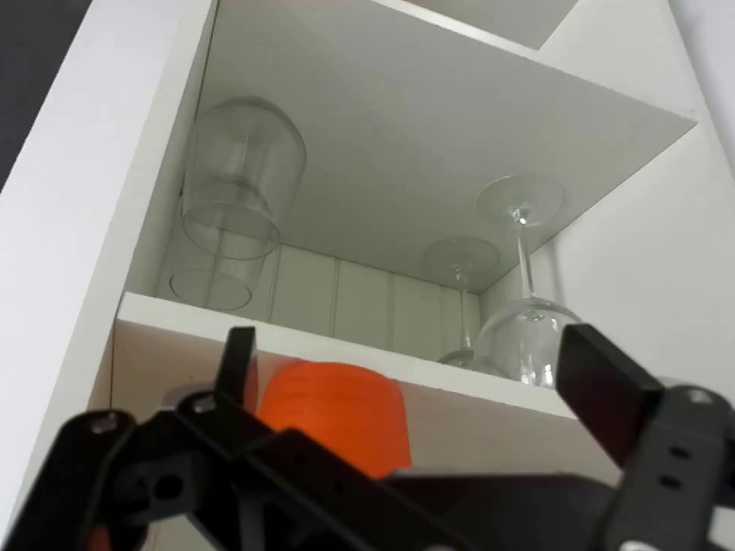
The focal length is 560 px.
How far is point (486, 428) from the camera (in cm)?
27.1
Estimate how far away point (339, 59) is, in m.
0.388
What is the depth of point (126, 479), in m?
0.104
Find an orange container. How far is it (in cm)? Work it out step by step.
Pixel: (333, 400)
Endpoints: (273, 375), (408, 441)
Size in the image = √((408 - 273)² + (441 - 375)²) = 150 px
Real size ≈ 5.8 cm
Depth = focal length × real size / size in the image = 560 × 5.8 / 150 = 21.7 cm
